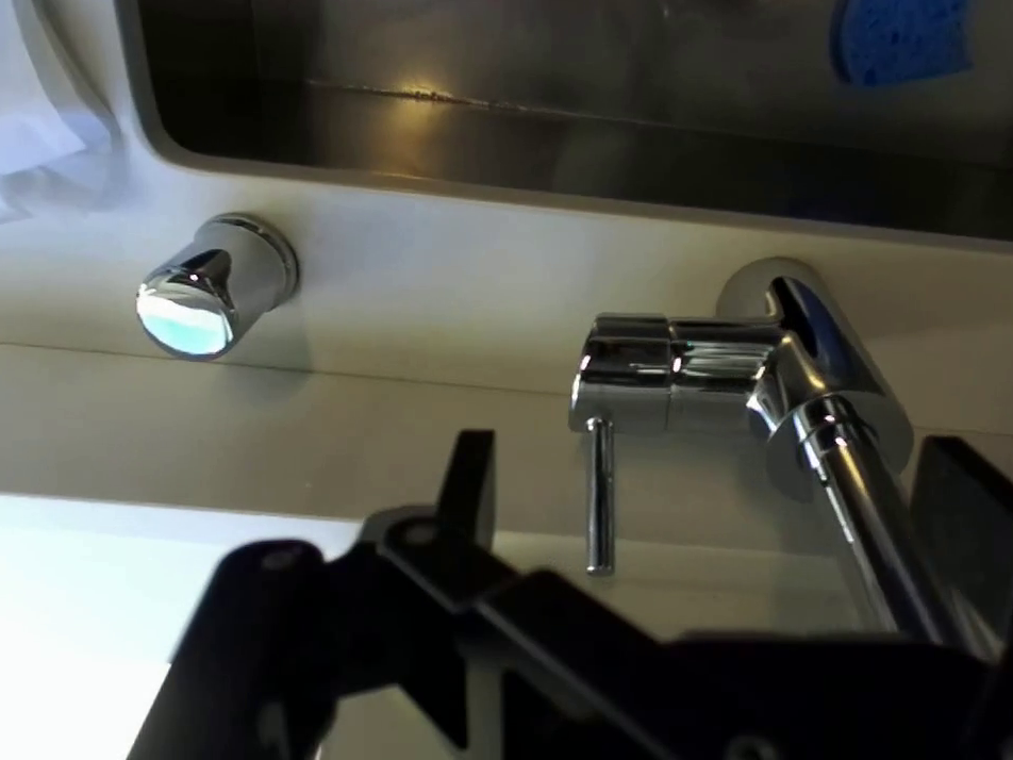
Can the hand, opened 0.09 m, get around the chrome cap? yes
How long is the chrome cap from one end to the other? about 0.072 m
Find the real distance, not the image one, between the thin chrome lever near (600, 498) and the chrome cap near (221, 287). about 0.169 m
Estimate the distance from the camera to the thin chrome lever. about 0.284 m
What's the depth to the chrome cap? about 0.307 m
